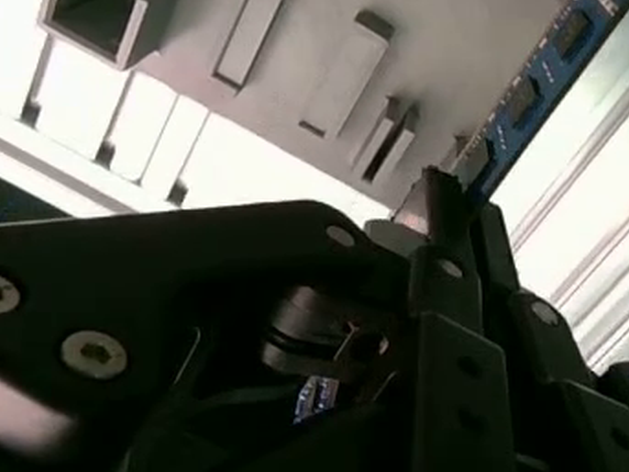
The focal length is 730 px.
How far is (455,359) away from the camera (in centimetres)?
9.4

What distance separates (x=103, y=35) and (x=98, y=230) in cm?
24.2

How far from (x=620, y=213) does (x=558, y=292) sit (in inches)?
2.12

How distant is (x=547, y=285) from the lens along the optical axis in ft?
1.213

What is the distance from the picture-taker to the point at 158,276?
0.092 m

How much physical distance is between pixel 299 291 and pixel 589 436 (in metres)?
0.046

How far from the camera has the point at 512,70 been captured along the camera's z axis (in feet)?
1.037

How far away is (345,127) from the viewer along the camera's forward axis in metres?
0.341

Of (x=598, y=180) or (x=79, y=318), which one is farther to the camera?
(x=598, y=180)

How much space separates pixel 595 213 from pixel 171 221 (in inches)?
11.38

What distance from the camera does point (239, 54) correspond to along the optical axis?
0.326 meters

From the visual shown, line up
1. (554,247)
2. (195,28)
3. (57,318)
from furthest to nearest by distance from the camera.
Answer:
1. (554,247)
2. (195,28)
3. (57,318)

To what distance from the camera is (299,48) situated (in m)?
0.329

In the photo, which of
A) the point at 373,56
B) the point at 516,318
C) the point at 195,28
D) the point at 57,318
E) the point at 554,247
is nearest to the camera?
the point at 57,318

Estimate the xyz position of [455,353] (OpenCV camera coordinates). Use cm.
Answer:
(1.9, 1.6, 9.6)

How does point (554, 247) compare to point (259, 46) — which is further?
point (554, 247)

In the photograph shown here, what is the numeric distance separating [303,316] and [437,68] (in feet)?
0.770

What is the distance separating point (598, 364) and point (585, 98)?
0.503 ft

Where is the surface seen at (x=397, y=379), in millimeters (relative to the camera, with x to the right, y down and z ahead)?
(11, 19, 94)

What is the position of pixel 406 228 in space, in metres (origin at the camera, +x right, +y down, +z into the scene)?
(0.018, -0.001, 0.142)

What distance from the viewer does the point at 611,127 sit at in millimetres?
324

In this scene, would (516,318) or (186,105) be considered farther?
(186,105)

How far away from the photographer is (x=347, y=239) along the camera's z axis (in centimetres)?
11.9
